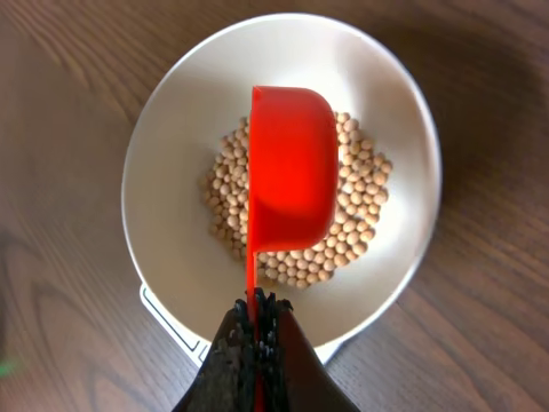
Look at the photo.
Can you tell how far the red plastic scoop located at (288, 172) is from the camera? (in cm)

9.9 cm

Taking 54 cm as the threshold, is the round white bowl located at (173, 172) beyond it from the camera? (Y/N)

N

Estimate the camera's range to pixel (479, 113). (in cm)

23.9 cm

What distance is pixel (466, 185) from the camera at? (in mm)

238 mm

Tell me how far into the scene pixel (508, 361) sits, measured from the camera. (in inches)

8.8 in

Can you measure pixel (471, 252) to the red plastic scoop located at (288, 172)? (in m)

0.182 m

